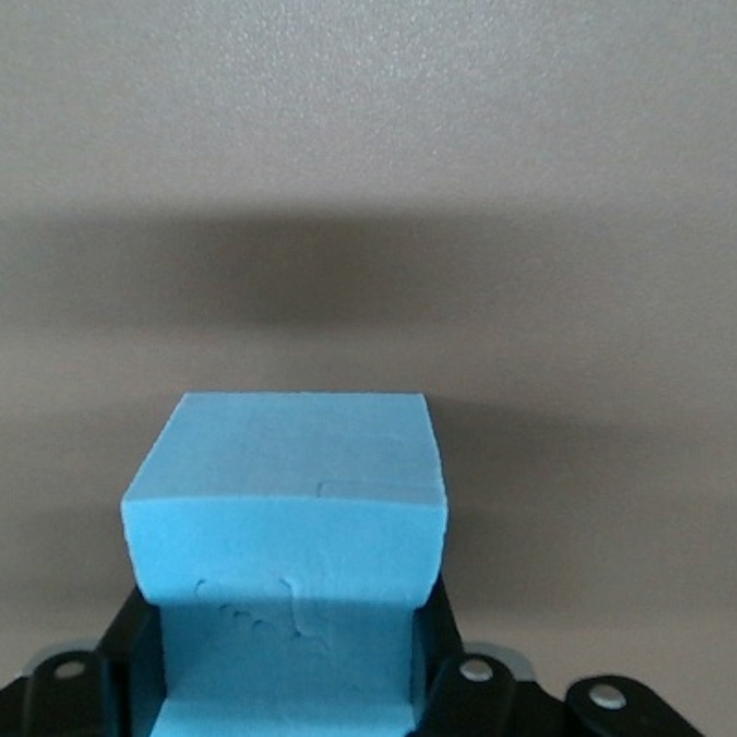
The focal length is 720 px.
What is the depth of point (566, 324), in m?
0.17
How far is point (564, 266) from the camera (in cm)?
16.7
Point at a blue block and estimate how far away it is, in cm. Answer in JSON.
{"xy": [283, 516], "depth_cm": 12.7}
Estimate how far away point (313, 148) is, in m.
0.16
